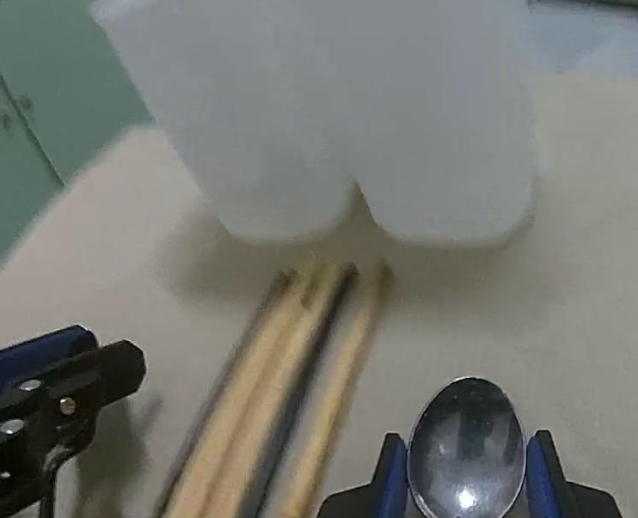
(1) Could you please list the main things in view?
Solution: Metal spoon, thin sticks or handles, white containers, black and blue gripper parts, pale surface, green panels
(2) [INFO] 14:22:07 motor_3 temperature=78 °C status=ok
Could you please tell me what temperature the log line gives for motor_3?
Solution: 78 °C
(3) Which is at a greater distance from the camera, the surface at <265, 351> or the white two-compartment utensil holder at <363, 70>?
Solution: the surface at <265, 351>
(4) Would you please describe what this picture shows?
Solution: A gripper holds a shiny metal spoon above a pale surface, with several thin sticks or handles and white rounded containers nearby.
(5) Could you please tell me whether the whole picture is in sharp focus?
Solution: No, much of the picture looks soft and blurry.
